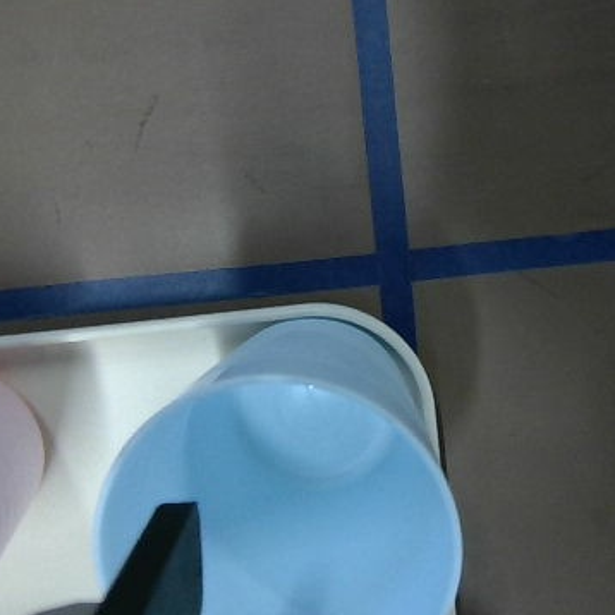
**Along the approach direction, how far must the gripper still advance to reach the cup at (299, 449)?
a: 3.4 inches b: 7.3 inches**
a

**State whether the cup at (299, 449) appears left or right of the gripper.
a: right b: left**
b

